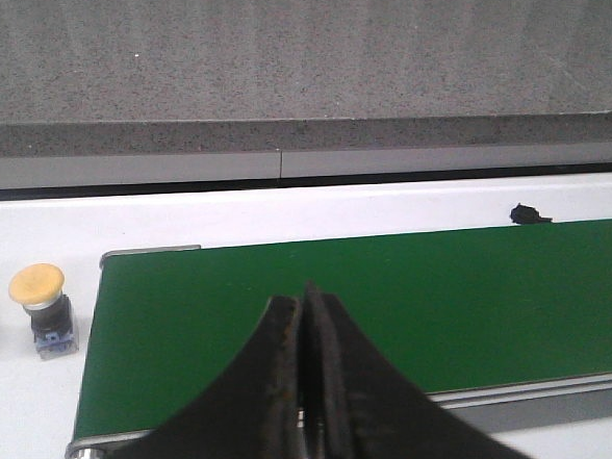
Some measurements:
distance between the surface at (146,150) and the surface at (2,270) ... 6.9in
distance between the surface at (536,101) and the surface at (137,414) ... 20.7in
distance between the surface at (300,245) and the surface at (552,442) ... 9.6in
measured depth of the surface at (275,54) ... 25.0in
relative depth the surface at (146,150) wrt the surface at (552,442) ... 5.4in
